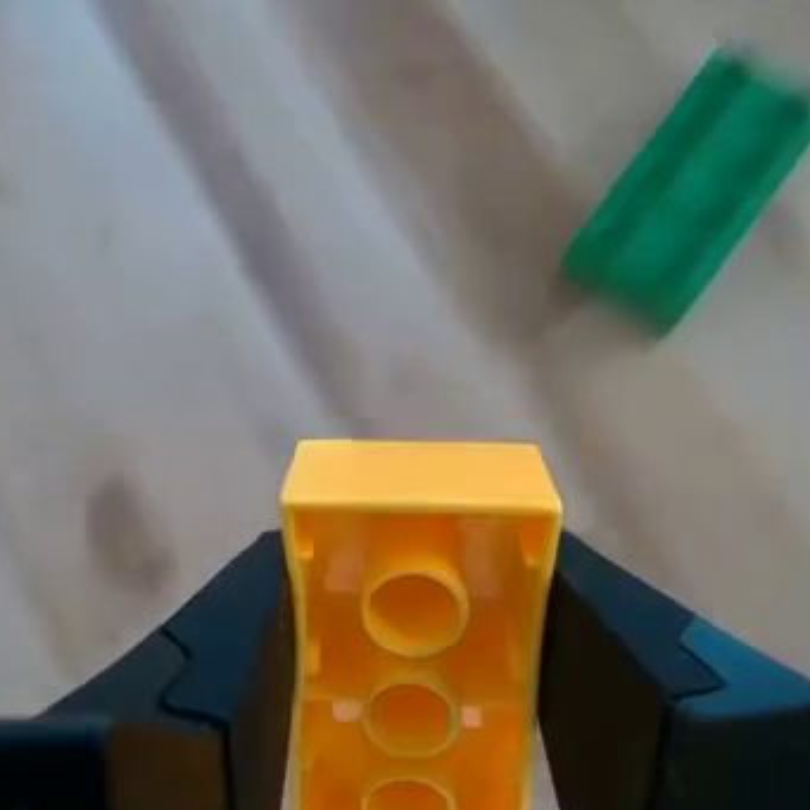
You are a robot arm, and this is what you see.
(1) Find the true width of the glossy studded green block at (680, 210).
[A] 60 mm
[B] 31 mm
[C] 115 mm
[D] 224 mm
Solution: B
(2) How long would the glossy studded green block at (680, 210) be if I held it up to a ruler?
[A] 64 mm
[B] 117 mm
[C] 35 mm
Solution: A
